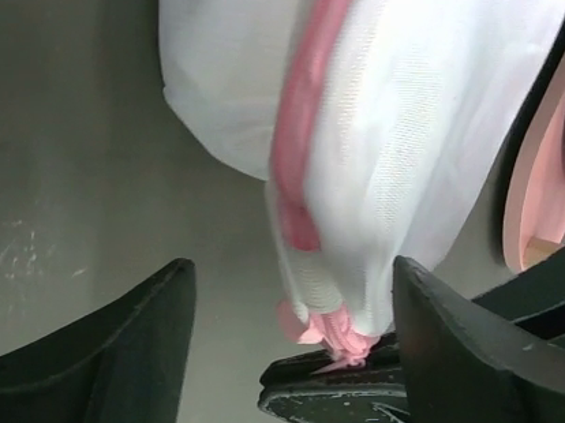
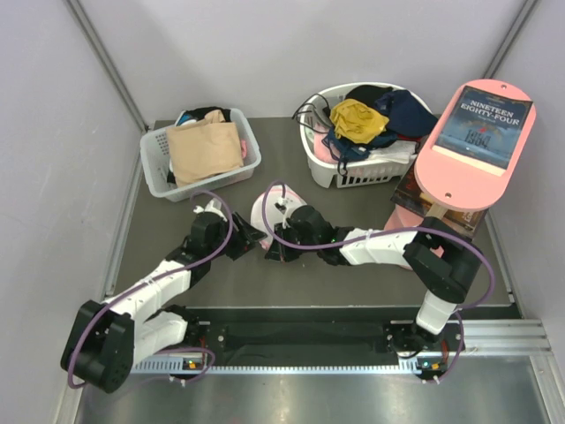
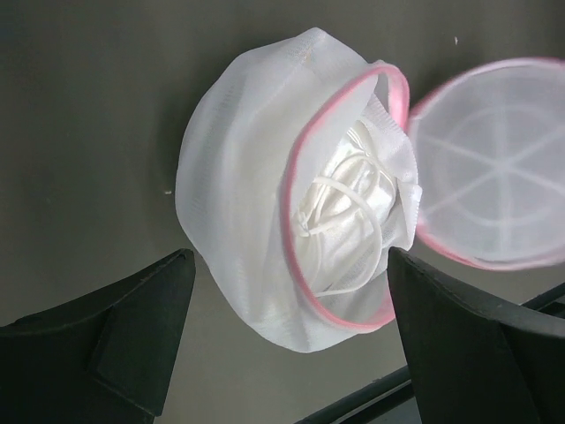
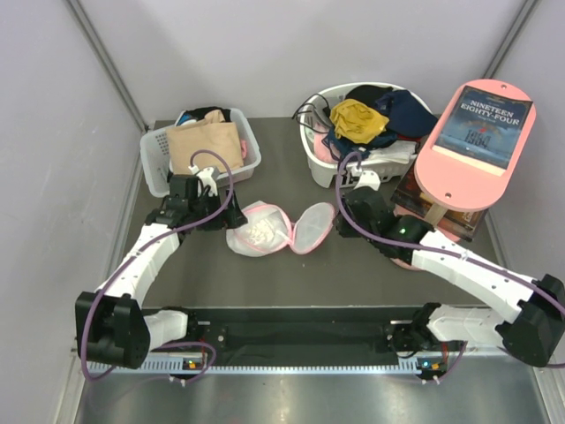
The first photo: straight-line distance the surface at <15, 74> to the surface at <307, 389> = 130 mm
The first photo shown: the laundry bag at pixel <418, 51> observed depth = 125 mm
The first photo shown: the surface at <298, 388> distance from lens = 172 mm
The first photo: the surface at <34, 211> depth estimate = 168 mm
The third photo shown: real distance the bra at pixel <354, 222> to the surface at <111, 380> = 178 mm
